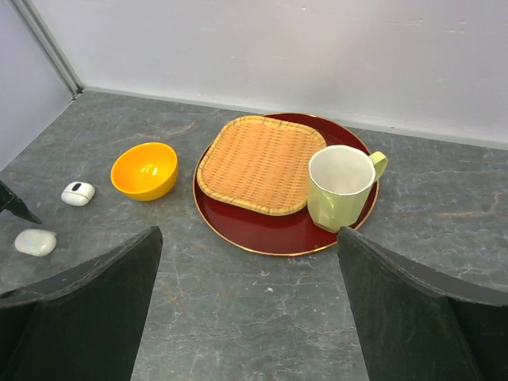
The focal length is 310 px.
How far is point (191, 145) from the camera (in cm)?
61.5
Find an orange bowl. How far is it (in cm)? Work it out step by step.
Location: (145, 171)
Endpoints: (111, 171), (178, 171)
Size in the image = 178 − 111 = 67 px
Real size ≈ 11.4 cm
Distance from the camera = focal length × real size / size in the image = 310 × 11.4 / 67 = 52.7 cm
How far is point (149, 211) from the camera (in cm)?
52.6
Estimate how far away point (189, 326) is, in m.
0.405
